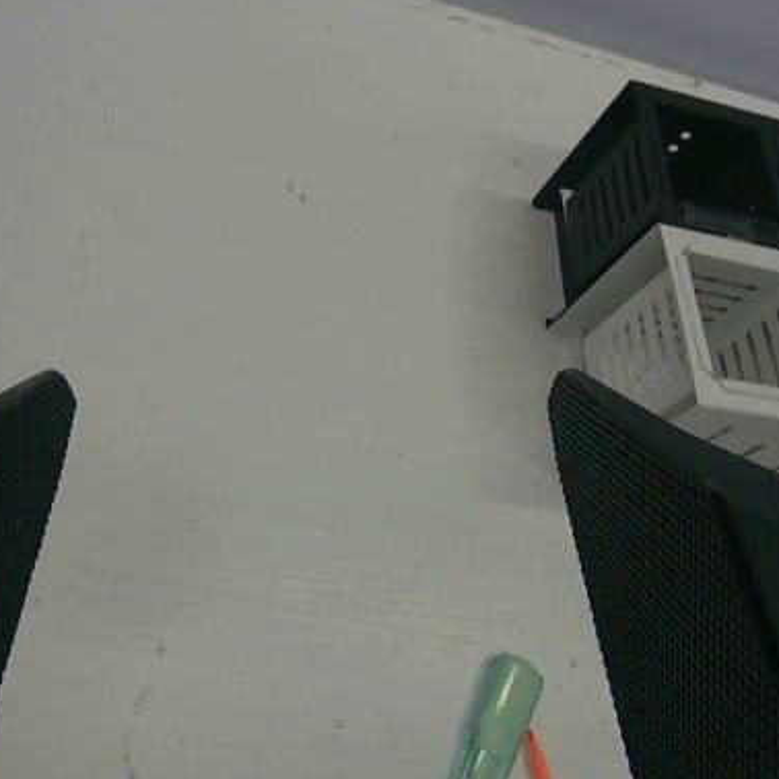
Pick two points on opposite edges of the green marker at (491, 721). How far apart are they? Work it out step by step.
Actual size ≈ 2.7 cm
Opposite edges: (474, 715), (523, 732)
Apparent size = √((523 - 474)² + (732 - 715)²) = 52 px
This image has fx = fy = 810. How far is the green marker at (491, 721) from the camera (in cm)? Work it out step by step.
Depth = focal length × actual size / apparent size = 810 × 2.7 / 52 = 42.1 cm
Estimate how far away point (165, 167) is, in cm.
51.8
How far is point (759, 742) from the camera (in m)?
0.078
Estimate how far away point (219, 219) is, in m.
0.509
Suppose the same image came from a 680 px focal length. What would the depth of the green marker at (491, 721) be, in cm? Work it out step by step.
Depth = focal length × actual size / apparent size = 680 × 2.7 / 52 = 35.3 cm
